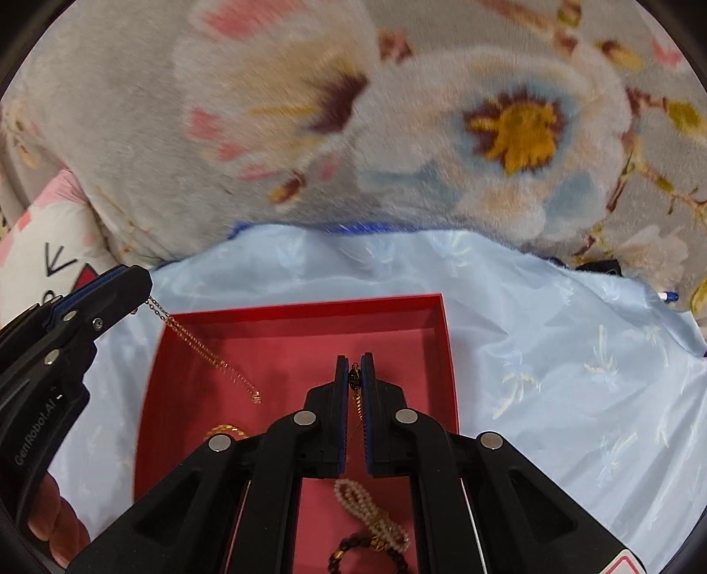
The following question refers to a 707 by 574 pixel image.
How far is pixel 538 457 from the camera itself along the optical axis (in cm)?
13.9

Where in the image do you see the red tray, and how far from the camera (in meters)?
(309,308), 0.194 meters

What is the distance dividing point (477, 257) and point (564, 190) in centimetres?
9.4

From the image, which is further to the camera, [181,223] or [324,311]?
[181,223]

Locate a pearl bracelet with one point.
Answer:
[369, 508]

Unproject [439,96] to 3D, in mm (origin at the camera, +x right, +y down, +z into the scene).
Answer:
(51, -121, 127)

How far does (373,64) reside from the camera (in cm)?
11.8

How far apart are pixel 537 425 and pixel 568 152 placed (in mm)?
194

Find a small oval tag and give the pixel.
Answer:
(355,381)

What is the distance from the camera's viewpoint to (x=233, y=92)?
13.9 centimetres

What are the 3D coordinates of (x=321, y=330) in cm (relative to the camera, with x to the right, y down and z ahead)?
(-2.7, 2.7, 21.8)

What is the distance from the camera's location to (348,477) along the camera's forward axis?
160 millimetres

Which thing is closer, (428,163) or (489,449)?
(489,449)

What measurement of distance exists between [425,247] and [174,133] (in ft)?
0.820

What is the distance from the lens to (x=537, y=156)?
137 mm

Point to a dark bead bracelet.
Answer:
(353, 543)

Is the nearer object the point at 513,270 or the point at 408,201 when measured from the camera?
the point at 513,270

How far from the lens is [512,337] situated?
18.2 centimetres

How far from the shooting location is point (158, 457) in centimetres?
16.3

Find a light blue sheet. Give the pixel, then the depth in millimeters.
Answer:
(553, 353), 168 millimeters

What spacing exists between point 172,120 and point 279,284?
0.197m

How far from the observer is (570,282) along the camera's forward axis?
7.36 inches
